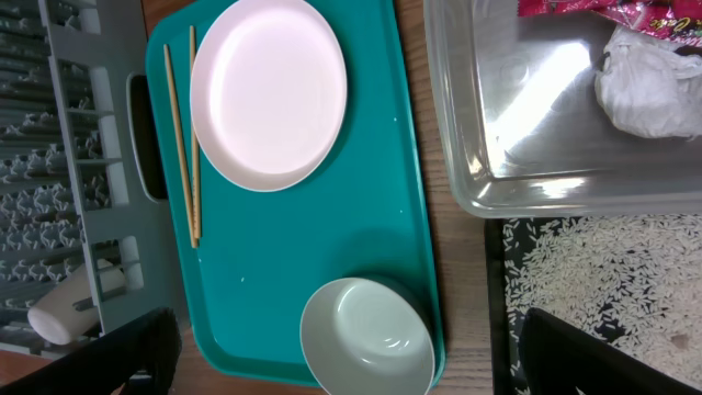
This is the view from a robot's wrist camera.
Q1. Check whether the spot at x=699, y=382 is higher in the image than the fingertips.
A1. no

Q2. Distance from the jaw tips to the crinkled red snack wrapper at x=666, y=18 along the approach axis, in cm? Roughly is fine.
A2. 15

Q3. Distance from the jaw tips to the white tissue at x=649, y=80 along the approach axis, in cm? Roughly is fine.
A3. 14

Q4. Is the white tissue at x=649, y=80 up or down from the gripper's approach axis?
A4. up

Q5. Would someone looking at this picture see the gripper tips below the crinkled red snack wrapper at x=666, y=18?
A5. yes

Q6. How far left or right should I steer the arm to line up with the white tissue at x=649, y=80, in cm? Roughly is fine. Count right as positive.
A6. 17

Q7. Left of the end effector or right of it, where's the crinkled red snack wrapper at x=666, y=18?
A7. right

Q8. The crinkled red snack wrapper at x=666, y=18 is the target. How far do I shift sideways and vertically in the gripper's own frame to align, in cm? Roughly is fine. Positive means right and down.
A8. 17, -8

